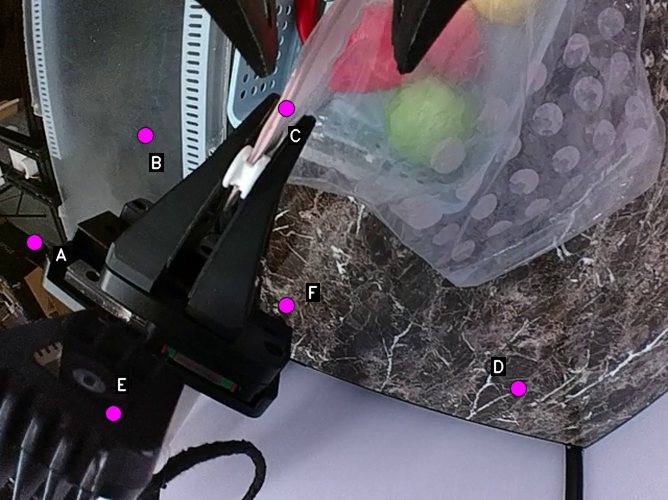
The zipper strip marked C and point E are 9.8 centimetres apart.
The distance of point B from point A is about 333.6 centimetres.
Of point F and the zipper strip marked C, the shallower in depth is the zipper strip marked C.
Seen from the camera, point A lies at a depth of 249.0 centimetres.
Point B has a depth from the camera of 42.3 centimetres.
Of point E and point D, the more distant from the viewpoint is point D.
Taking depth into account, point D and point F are 38.9 centimetres apart.
